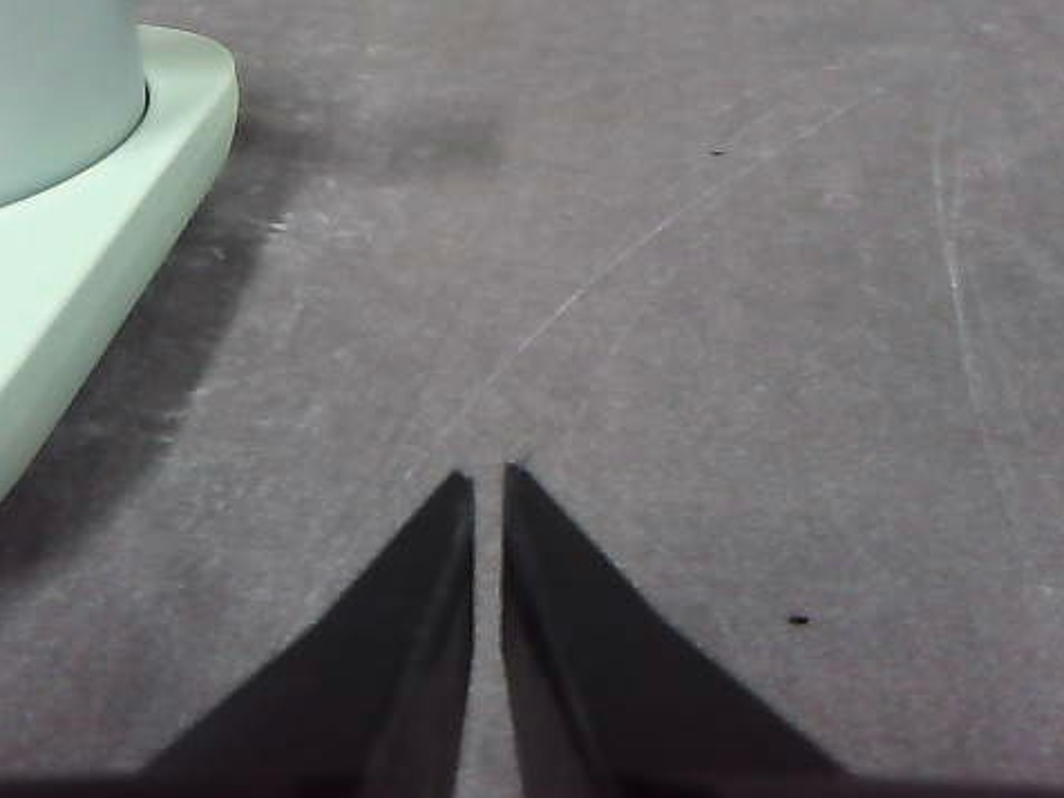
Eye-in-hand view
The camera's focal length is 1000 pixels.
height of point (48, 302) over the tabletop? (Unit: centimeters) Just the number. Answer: 5.4
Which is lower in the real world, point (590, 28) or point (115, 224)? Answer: point (590, 28)
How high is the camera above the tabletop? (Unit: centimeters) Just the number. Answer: 20.8
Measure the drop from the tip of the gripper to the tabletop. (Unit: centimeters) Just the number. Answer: 11.4
